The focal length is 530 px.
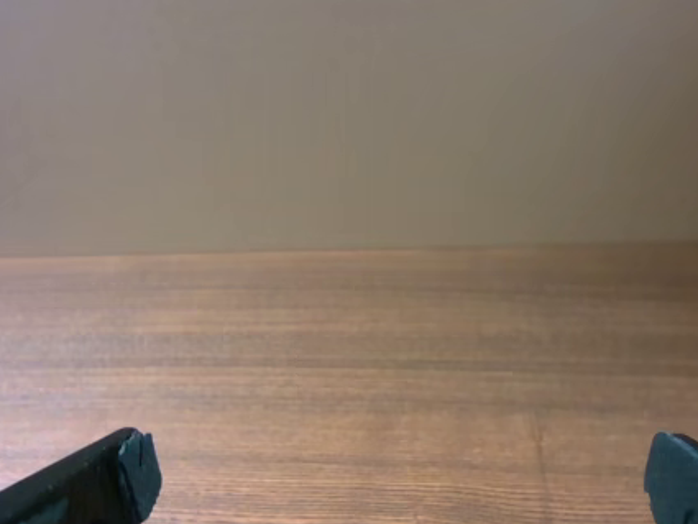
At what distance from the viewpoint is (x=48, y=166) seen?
0.645 m

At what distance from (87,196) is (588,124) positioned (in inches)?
22.44

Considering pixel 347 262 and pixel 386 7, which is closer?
pixel 386 7

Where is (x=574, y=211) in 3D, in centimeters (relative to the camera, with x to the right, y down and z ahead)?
(25.2, -5.7, 57.3)

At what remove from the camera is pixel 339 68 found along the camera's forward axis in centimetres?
54.4

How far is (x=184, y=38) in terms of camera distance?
555 millimetres

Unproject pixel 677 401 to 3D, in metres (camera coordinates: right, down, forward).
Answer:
(0.230, 0.098, 0.349)

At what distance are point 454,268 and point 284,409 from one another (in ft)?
0.840

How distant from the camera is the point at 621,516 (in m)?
0.278

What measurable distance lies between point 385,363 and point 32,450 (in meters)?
0.252

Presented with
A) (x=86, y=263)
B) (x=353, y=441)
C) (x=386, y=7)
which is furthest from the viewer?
(x=86, y=263)

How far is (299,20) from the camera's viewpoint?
1.738 feet

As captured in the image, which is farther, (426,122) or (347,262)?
(347,262)

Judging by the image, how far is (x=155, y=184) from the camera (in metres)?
0.635

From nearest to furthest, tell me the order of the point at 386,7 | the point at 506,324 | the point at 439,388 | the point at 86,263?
1. the point at 439,388
2. the point at 506,324
3. the point at 386,7
4. the point at 86,263

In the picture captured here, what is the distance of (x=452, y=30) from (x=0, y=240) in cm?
59.8

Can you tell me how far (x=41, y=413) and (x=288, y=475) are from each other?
0.681ft

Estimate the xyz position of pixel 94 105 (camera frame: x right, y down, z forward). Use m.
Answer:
(-0.272, -0.169, 0.603)

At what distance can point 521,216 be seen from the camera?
585 millimetres

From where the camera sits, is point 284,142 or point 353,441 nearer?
point 353,441

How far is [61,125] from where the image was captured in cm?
62.0

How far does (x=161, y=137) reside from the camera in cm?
60.7

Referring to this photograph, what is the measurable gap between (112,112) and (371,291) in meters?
0.345
